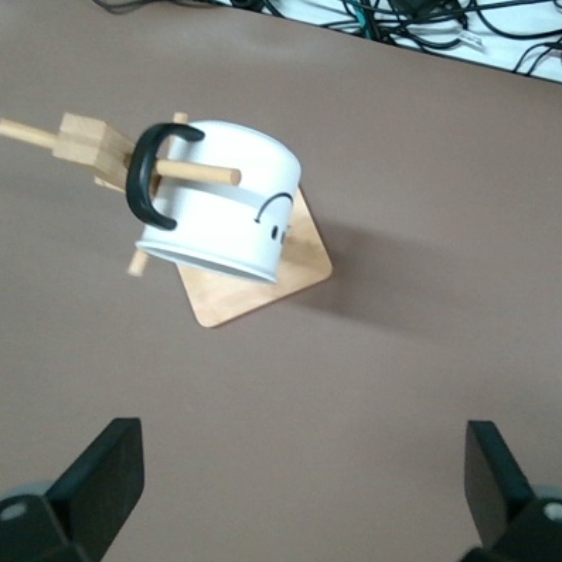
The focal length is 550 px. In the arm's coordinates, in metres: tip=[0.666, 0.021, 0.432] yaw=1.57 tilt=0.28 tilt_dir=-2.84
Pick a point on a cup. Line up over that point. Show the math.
Cup: at (207, 225)
Spot straight below the gripper: (366, 370)
Error right in the image: about -0.079 m
Error up in the image: about 0.101 m
Image right, in the arm's axes = (cos(yaw), sin(yaw)) = (cos(1.57), sin(1.57)) = (0.001, 1.000)
Image up, in the arm's axes = (-sin(yaw), cos(yaw)) = (-1.000, 0.001)
Move = error right * image right + error up * image up = -0.079 * (0.001, 1.000) + 0.101 * (-1.000, 0.001) = (-0.101, -0.079) m
Target = tip + move = (0.666, 0.021) + (-0.101, -0.079) = (0.565, -0.058) m
Length of the move = sqrt((-0.101)^2 + (-0.079)^2) = 0.128 m
Lined up before moving (within 0.02 m)? 0.128 >= 0.02, so no
